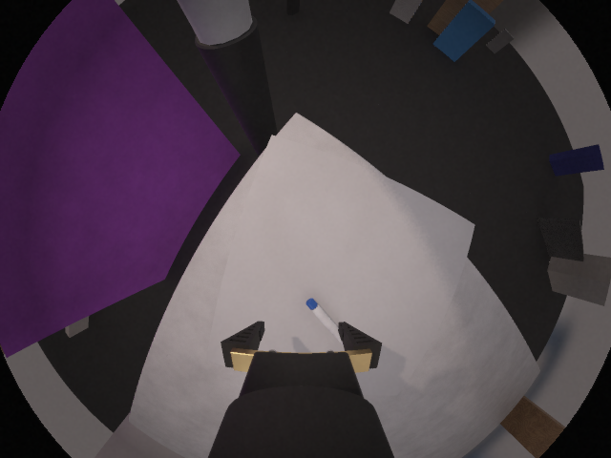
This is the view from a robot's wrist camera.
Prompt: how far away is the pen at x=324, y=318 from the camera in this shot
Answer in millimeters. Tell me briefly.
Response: About 193 mm from the camera.

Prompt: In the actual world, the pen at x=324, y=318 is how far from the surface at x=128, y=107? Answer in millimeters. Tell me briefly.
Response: Around 497 mm.

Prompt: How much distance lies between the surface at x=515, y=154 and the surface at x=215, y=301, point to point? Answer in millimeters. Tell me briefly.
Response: About 2209 mm, straight-line.

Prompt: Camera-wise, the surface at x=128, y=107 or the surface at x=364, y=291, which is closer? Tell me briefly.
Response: The surface at x=364, y=291, by the look of it.

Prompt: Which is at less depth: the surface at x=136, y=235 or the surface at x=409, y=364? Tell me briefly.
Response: Looks like the surface at x=409, y=364.

